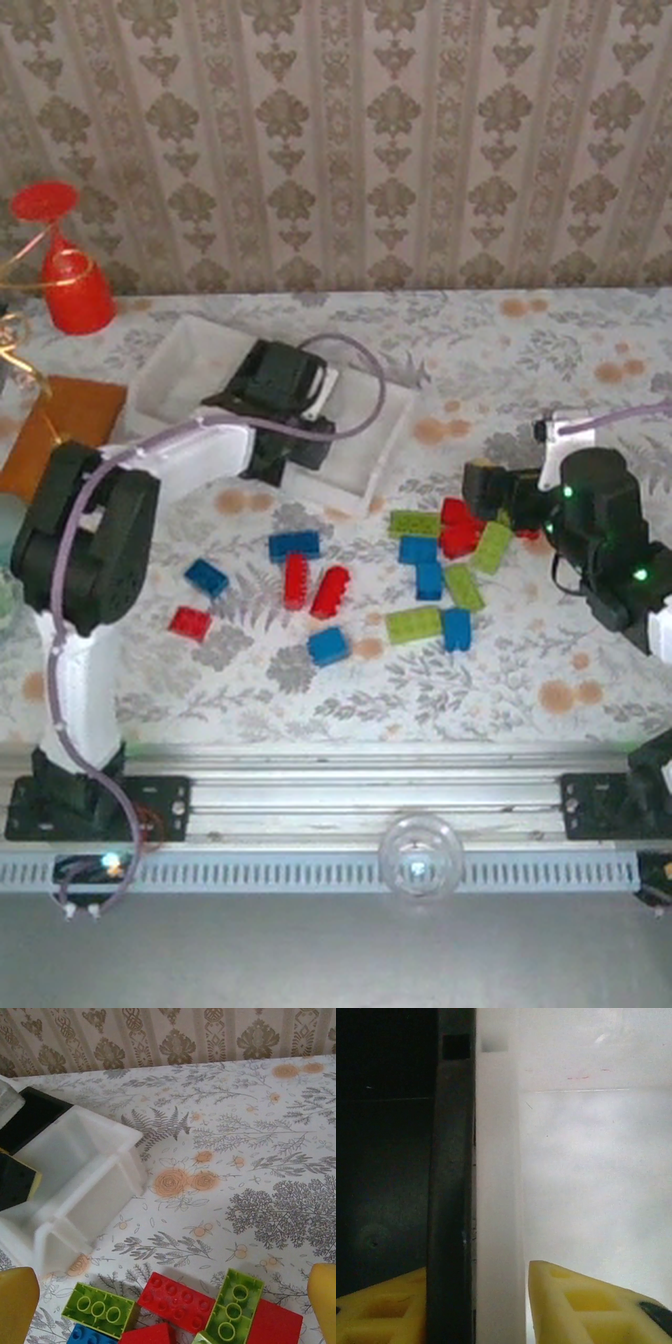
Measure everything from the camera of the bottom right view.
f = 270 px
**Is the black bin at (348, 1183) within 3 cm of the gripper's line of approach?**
no

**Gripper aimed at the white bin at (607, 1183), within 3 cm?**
no

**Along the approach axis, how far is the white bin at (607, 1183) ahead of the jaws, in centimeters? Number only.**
5.0

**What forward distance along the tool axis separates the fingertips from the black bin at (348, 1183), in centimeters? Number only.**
6.0

